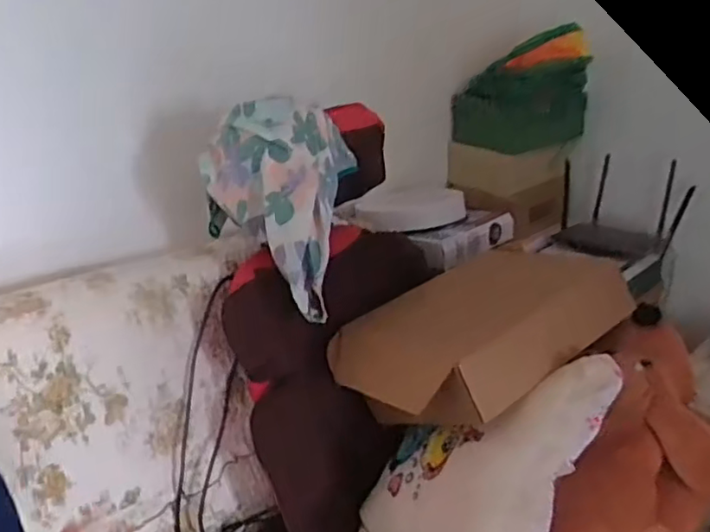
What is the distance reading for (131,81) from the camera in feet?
3.174

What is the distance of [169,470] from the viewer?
92.9cm

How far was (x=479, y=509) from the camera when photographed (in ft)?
2.630

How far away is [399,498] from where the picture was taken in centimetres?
89.8

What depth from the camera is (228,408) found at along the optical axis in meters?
1.002

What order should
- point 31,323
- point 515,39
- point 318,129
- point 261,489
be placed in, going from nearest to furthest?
point 31,323, point 318,129, point 261,489, point 515,39

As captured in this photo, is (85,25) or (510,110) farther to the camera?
(510,110)

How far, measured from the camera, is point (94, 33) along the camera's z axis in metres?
0.909

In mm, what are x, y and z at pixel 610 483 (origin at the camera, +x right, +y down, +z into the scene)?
(338, 288, 841)

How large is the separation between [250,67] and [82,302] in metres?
1.022

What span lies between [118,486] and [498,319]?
602mm

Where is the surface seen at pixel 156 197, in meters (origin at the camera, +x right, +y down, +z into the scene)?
(-0.345, -0.119, 1.100)

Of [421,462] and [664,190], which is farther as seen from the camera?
[664,190]

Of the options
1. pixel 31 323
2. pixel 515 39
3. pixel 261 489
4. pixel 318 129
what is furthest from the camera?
pixel 515 39

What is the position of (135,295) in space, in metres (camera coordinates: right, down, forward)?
(-0.317, 0.043, 0.916)

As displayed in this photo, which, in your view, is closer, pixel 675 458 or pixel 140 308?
pixel 140 308

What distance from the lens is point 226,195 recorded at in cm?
90.6

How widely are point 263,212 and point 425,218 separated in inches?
22.50

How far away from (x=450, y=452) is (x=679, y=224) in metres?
0.998

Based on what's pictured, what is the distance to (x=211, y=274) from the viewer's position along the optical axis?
100.5 centimetres

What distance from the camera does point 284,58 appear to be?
5.499ft

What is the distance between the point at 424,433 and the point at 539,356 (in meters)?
0.205

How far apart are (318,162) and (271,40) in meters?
0.915
